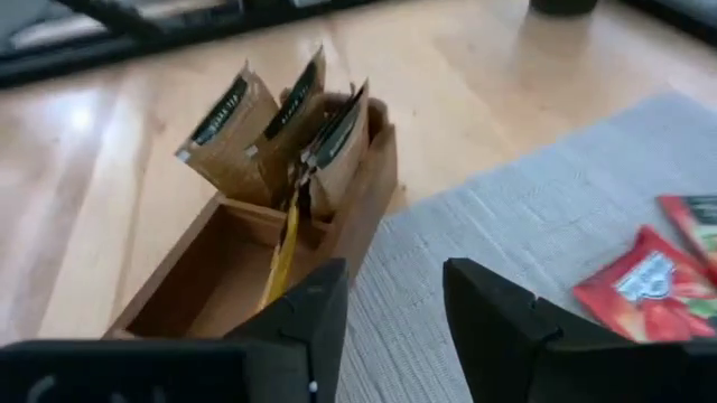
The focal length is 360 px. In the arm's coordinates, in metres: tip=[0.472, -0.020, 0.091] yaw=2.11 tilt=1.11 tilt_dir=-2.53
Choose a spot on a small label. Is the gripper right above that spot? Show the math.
Small label: at (645, 283)
Where the gripper would land: (410, 366)
Offset right in the image: about 0.119 m
Offset up in the image: about 0.029 m
Image right, in the arm's axes = (cos(yaw), sin(yaw)) = (cos(2.11), sin(2.11)) = (-0.513, 0.858)
Image up, in the arm's axes = (-sin(yaw), cos(yaw)) = (-0.858, -0.513)
Move = offset right * image right + offset up * image up = 0.119 * (-0.513, 0.858) + 0.029 * (-0.858, -0.513) = (-0.086, 0.087) m
New position = tip + move = (0.472, -0.020) + (-0.086, 0.087) = (0.386, 0.067) m
Length of the move = sqrt((-0.086)^2 + 0.087^2) = 0.122 m
Lined up (within 0.02 m)? 0.122 >= 0.02, so no
